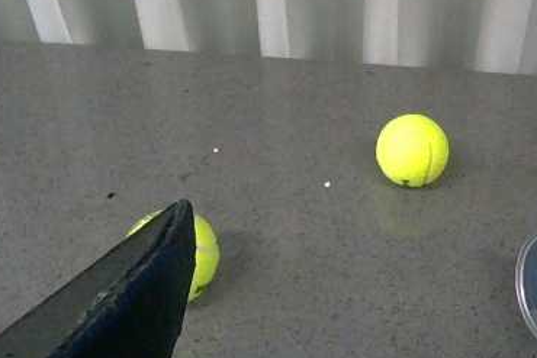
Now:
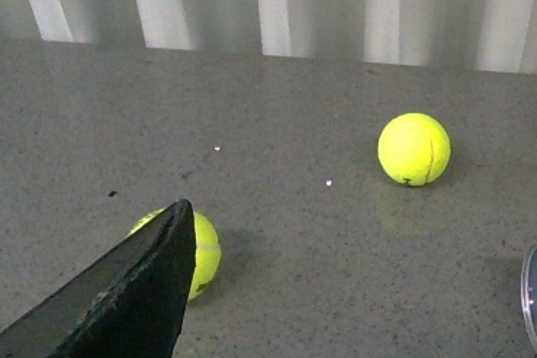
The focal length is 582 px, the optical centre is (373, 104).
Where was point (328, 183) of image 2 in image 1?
[327, 184]
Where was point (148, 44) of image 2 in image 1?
[147, 45]
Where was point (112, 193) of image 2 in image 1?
[110, 195]
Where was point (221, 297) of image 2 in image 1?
[219, 299]
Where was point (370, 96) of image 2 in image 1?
[369, 97]
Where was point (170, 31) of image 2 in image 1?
[169, 32]
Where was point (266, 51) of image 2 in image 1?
[264, 52]
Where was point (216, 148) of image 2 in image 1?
[215, 150]
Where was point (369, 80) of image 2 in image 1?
[367, 81]
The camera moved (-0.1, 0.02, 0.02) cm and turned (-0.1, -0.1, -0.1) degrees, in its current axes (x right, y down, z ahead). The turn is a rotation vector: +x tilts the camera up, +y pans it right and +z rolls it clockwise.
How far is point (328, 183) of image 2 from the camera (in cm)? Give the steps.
Same point in image 1: (327, 184)
Lens distortion: small
Corrected for the turn = (327, 184) rotated by (0.1, 0.1, 0.1) degrees = (328, 183)
Shift in x = 328 − 328 = 0 px, too small to triangulate
Depth by eye ≈ 54.9 cm
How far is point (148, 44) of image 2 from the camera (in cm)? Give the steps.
Same point in image 1: (147, 45)
Lens distortion: small
Corrected for the turn = (147, 45) rotated by (0.1, 0.1, 0.1) degrees = (148, 44)
Shift in x = 148 − 148 = 0 px, too small to triangulate
Depth by eye ≈ 77.9 cm
